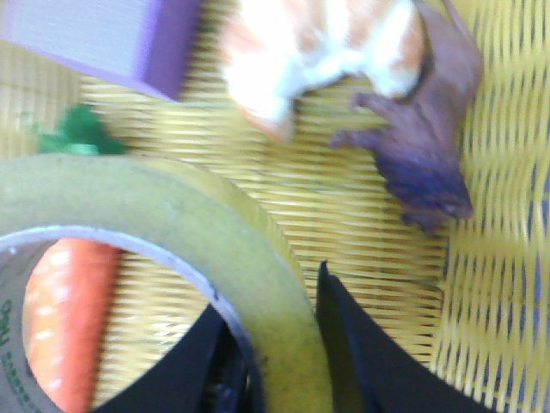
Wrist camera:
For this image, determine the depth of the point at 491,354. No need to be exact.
It's 8 inches away.
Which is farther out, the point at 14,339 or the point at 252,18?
The more distant is the point at 252,18.
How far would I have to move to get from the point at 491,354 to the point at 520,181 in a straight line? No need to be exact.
Best guess: 3 inches.
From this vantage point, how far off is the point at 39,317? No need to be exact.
Maybe 8 inches.
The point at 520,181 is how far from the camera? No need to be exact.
Approximately 8 inches.
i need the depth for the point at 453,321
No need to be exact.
About 9 inches from the camera.
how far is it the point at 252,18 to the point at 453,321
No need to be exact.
That's roughly 7 inches.
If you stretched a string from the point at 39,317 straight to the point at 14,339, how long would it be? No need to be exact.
They're about 4 inches apart.
